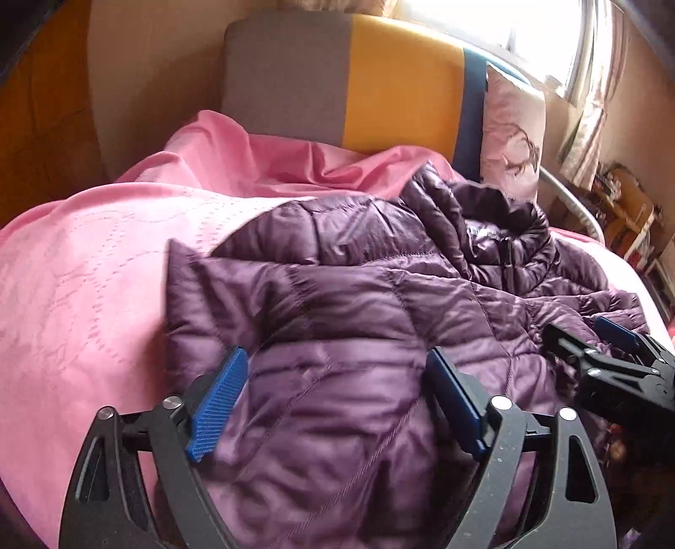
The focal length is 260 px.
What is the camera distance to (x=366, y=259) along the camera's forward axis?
16.1 centimetres

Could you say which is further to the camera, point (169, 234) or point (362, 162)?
point (362, 162)

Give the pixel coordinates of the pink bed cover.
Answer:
(85, 275)

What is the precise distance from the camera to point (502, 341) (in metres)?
0.130

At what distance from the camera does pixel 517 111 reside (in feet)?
1.812

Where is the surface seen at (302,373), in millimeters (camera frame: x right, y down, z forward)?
(-15, 38, 105)

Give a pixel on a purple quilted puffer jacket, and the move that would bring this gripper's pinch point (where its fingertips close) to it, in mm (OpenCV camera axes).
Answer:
[359,304], offset (10, -24, -4)

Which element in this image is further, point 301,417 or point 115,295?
point 115,295

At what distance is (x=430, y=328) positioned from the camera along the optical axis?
5.08 inches

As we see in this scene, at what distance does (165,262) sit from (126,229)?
3.39 inches

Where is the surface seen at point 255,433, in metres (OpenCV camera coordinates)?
(-0.032, 0.058, 0.085)

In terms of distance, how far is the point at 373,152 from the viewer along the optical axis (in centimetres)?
71.8

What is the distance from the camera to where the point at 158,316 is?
0.146 meters

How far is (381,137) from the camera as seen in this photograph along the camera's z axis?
695 millimetres

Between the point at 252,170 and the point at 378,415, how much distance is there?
0.710 meters

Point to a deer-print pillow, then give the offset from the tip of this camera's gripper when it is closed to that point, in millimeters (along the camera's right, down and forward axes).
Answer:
[513, 131], offset (561, -518, 461)

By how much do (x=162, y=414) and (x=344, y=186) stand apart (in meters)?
0.657

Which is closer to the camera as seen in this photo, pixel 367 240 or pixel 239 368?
pixel 239 368

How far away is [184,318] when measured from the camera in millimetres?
114

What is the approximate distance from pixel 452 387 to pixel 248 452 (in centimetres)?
7.9
